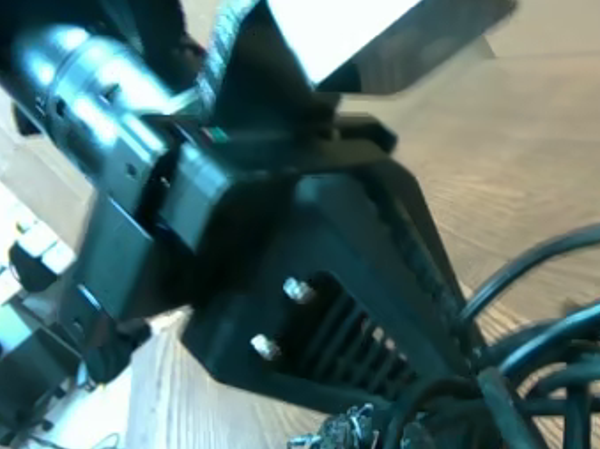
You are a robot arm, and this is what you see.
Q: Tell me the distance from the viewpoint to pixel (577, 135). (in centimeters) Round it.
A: About 60 centimeters.
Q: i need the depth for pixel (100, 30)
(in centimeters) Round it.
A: About 18 centimeters.
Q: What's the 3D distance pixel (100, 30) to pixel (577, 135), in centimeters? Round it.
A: About 56 centimeters.
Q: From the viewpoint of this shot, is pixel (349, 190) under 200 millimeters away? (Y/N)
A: Y.
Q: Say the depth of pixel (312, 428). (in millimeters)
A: About 522 millimeters.
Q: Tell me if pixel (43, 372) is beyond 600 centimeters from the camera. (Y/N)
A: N.
